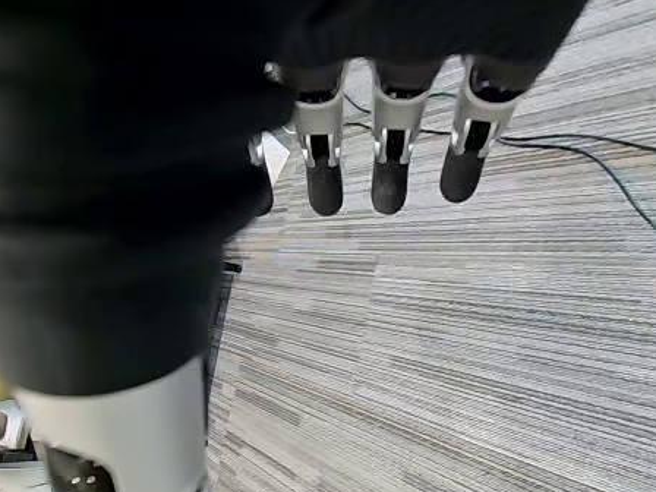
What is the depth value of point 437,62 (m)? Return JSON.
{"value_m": 0.083}
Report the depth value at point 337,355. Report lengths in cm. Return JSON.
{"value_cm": 97.1}
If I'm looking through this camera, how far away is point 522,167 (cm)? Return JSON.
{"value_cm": 77.9}
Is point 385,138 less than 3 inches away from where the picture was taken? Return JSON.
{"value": false}
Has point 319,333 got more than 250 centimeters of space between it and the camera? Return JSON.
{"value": false}
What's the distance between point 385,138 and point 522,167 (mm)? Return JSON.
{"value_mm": 702}
